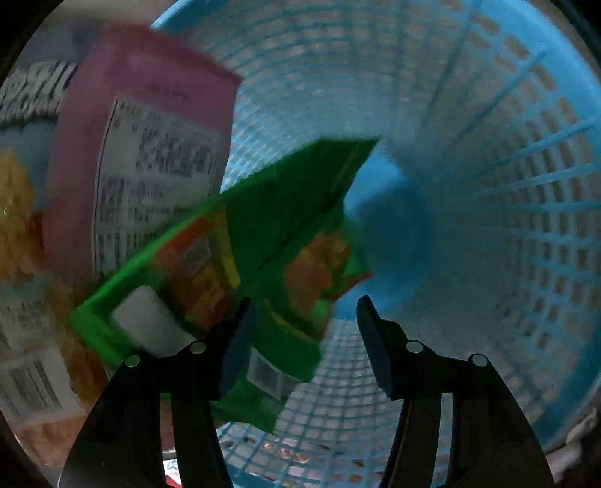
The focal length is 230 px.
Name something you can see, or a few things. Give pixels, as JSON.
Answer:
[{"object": "blue bin", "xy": [488, 158]}]

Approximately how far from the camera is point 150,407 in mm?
41

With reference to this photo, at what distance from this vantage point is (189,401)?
44 mm

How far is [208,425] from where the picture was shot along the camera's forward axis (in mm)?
39

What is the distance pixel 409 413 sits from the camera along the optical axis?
0.137 ft
